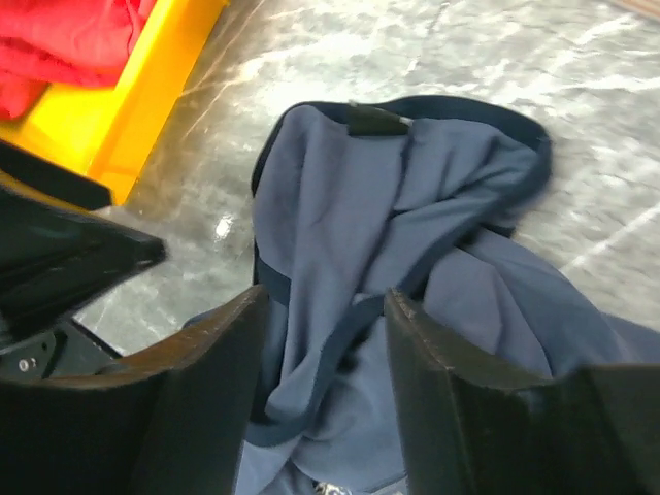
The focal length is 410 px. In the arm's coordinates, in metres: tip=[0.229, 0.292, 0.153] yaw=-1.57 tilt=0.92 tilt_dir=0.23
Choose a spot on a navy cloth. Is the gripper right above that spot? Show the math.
Navy cloth: at (414, 210)
Where the gripper would land: (375, 279)
Offset right in the image: about 0.021 m
Offset up in the image: about 0.040 m
Image right, in the arm's axes = (cos(yaw), sin(yaw)) = (cos(-1.57), sin(-1.57)) = (0.001, -1.000)
Image up, in the arm's axes = (-sin(yaw), cos(yaw)) = (1.000, 0.001)
Move = offset right * image right + offset up * image up = 0.021 * (0.001, -1.000) + 0.040 * (1.000, 0.001) = (0.040, -0.021) m
New position = tip + move = (0.229, 0.292) + (0.040, -0.021) = (0.269, 0.271) m
Length of the move = sqrt(0.040^2 + (-0.021)^2) = 0.045 m
Lined up (within 0.02 m)? 0.045 >= 0.02, so no
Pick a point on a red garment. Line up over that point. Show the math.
Red garment: at (72, 41)
Where the gripper would land: (375, 279)
Offset right in the image: about -0.233 m
Offset up in the image: about 0.174 m
Image right, in the arm's axes = (cos(yaw), sin(yaw)) = (cos(-1.57), sin(-1.57)) = (0.001, -1.000)
Image up, in the arm's axes = (-sin(yaw), cos(yaw)) = (1.000, 0.001)
Move = offset right * image right + offset up * image up = -0.233 * (0.001, -1.000) + 0.174 * (1.000, 0.001) = (0.174, 0.233) m
New position = tip + move = (0.229, 0.292) + (0.174, 0.233) = (0.403, 0.525) m
Length of the move = sqrt(0.174^2 + 0.233^2) = 0.291 m
Lined up to begin with (within 0.02 m)? 0.291 >= 0.02, so no
